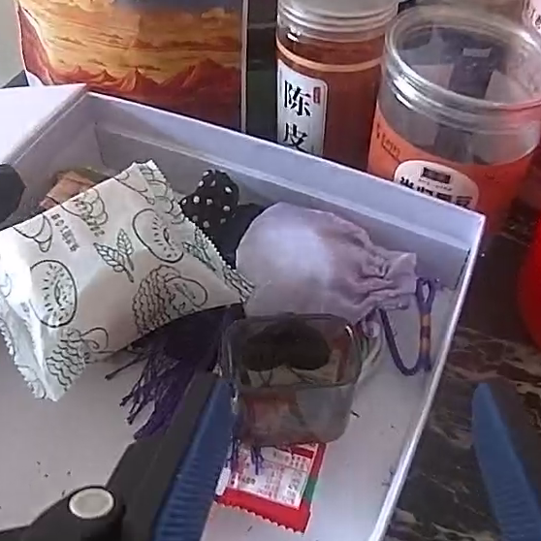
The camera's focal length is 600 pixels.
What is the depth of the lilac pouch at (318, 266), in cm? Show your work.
Real span ≈ 7.9 cm
Endpoints: (235, 255), (420, 281)
Apparent span = √((420 - 235)² + (281 - 255)²) = 187 px
Depth = focal length · real span / apparent span = 600 · 7.9 / 187 = 25.3 cm
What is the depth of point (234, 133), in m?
0.288
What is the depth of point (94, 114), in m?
0.309
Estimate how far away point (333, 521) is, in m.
0.223
